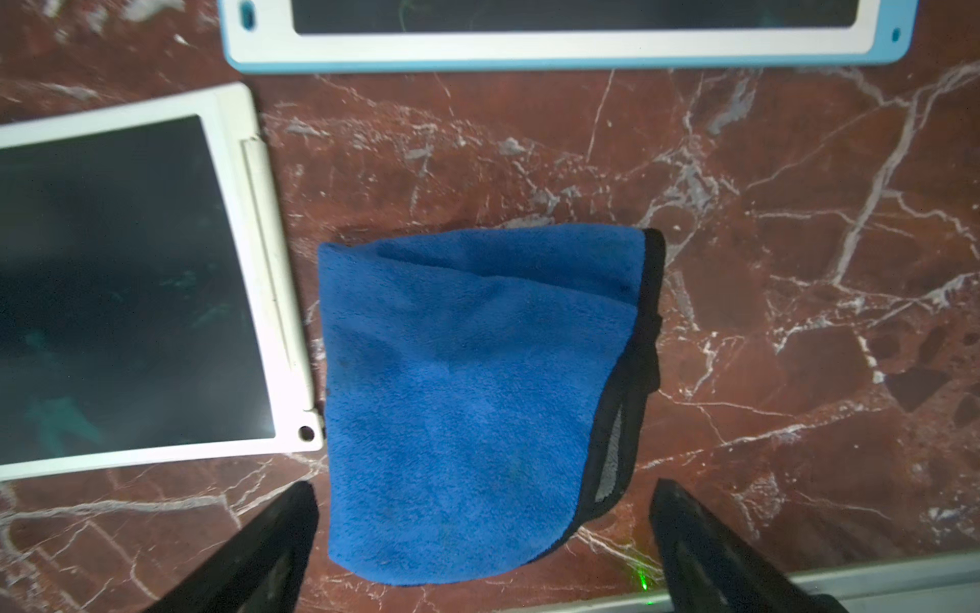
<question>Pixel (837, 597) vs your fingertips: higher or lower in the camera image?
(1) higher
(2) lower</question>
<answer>2</answer>
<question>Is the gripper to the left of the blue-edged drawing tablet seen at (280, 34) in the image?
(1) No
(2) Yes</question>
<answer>1</answer>
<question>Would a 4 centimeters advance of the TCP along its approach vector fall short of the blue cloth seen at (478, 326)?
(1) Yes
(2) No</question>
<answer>1</answer>
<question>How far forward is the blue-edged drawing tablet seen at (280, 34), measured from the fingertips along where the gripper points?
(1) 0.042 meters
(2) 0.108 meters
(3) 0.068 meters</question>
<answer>2</answer>
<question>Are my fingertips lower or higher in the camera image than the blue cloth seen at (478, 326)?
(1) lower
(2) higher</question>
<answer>1</answer>
